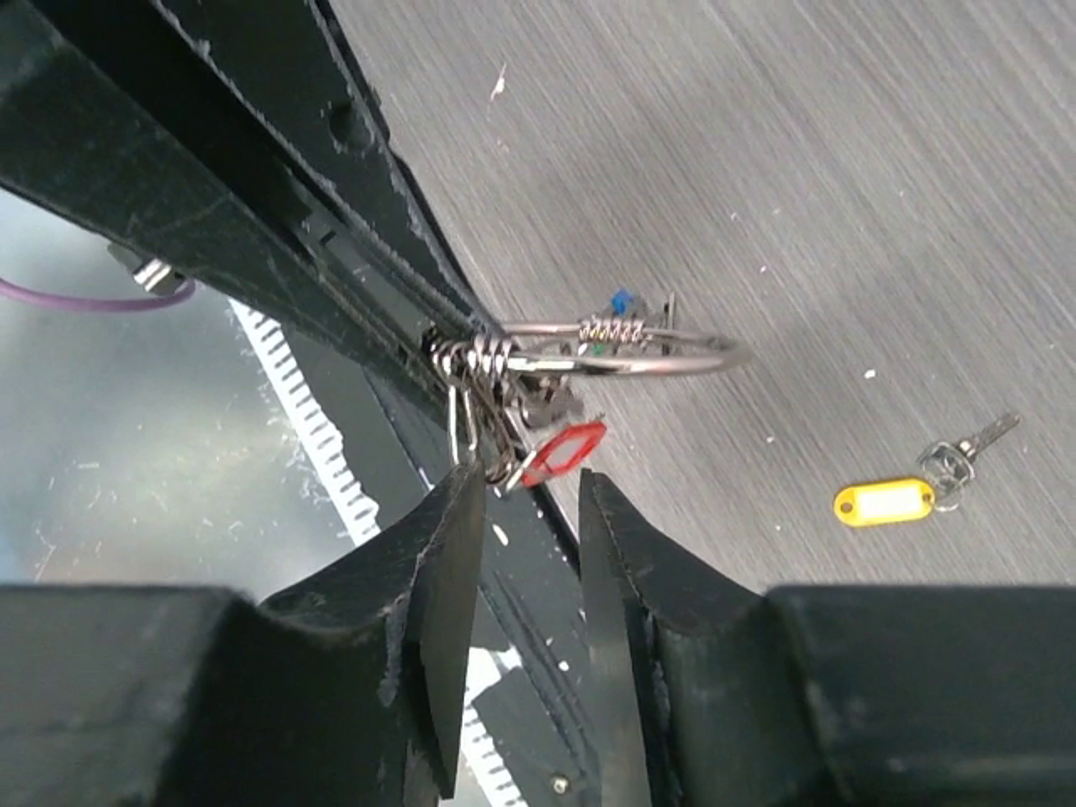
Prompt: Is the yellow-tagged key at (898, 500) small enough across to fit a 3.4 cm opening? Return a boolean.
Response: true

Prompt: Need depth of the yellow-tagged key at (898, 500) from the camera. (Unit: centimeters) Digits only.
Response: 34

